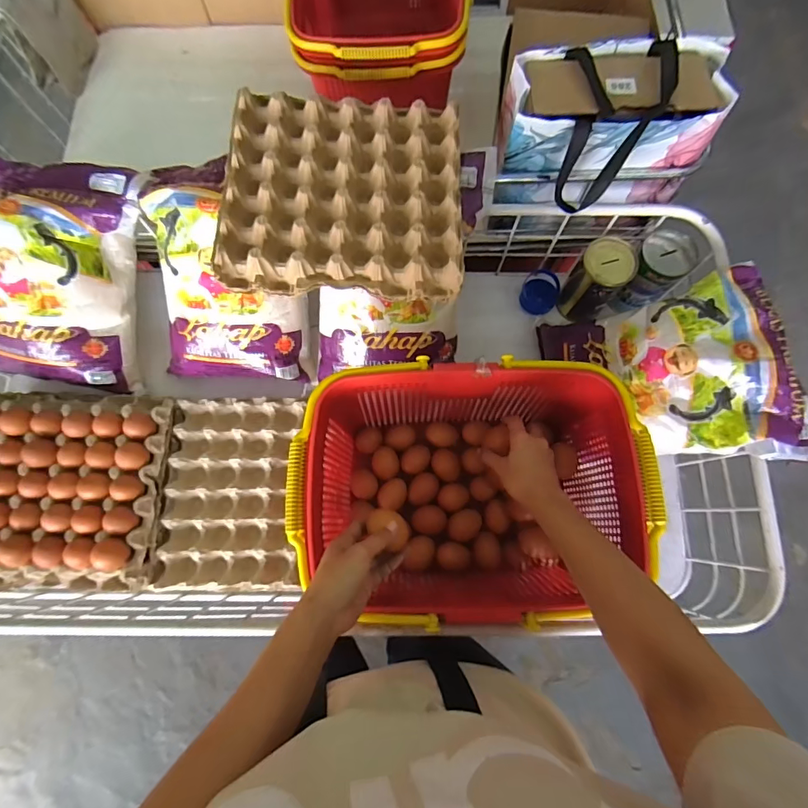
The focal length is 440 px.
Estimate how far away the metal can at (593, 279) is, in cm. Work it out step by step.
Edges: (630, 242), (561, 315)
Physical size ≈ 17.2 cm
Size in pixels = √((630 - 561)² + (315 - 242)²) = 100 px
Distance = focal length · physical size / size in pixels = 440 · 17.2 / 100 = 75.7 cm
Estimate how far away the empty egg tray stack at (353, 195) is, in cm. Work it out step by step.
Edges: (219, 204), (461, 204)
Physical size ≈ 32.8 cm
Size in pixels = 461 - 219 = 242 px
Distance = focal length · physical size / size in pixels = 440 · 32.8 / 242 = 59.6 cm
